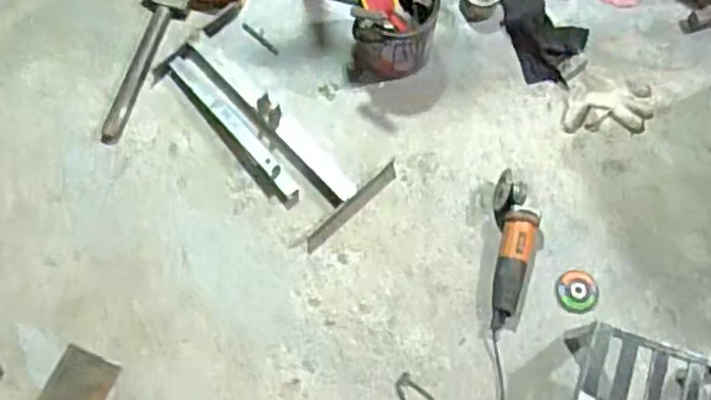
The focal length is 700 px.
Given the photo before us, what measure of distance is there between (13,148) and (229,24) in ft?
1.75

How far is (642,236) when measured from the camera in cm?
146.5

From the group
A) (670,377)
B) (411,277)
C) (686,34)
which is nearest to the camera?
(670,377)

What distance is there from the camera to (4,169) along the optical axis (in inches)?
57.80

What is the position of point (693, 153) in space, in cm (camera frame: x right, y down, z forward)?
(72.7, -10.0, 151.3)

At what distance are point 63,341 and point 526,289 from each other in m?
0.93

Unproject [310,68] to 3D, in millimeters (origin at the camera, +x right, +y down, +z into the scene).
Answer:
(-100, -292, 1547)

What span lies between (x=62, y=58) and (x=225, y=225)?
54.0cm

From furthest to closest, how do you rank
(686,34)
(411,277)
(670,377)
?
1. (686,34)
2. (411,277)
3. (670,377)

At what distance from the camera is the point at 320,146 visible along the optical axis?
1.50 metres

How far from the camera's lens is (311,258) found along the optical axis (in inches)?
56.15

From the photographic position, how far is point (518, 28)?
1564 mm

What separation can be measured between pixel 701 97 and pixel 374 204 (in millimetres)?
755

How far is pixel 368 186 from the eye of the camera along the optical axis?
1.48 meters

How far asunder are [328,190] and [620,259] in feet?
2.03

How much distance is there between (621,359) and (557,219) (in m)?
0.34

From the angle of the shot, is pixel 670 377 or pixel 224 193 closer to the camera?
pixel 670 377

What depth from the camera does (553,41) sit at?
157.3 cm

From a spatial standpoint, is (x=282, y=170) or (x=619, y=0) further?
(x=619, y=0)

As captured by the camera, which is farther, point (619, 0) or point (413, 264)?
point (619, 0)

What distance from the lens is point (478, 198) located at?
4.821ft

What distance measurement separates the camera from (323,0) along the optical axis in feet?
5.25

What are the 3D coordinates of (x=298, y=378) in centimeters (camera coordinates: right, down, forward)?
(-11.2, 34.9, 136.7)
